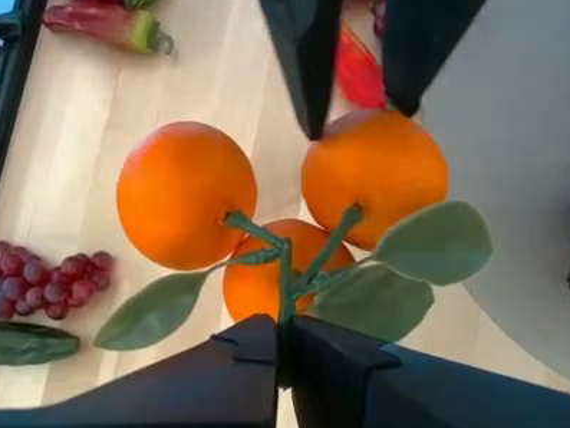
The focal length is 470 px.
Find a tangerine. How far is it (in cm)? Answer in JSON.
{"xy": [185, 183], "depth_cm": 13.6}
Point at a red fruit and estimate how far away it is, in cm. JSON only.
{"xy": [58, 310], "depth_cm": 37.8}
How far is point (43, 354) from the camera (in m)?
0.378
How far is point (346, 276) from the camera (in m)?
0.140
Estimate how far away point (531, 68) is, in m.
0.355
